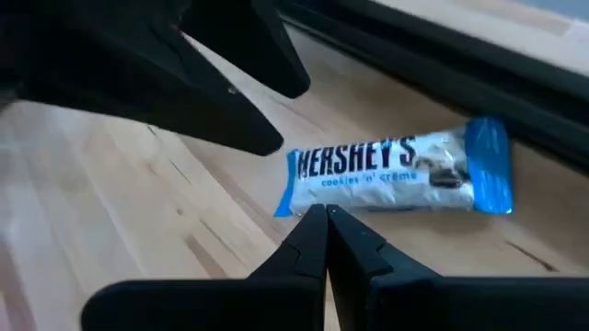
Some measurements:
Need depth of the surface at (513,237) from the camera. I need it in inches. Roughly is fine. Approximately 4 inches.
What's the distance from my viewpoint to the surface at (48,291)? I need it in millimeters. Approximately 258 millimeters.
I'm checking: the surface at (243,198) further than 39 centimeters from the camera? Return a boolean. False
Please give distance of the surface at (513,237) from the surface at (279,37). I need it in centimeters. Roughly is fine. Approximately 11 centimeters.
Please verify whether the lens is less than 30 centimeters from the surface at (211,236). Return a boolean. True
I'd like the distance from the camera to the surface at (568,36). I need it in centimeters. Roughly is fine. Approximately 10 centimeters.
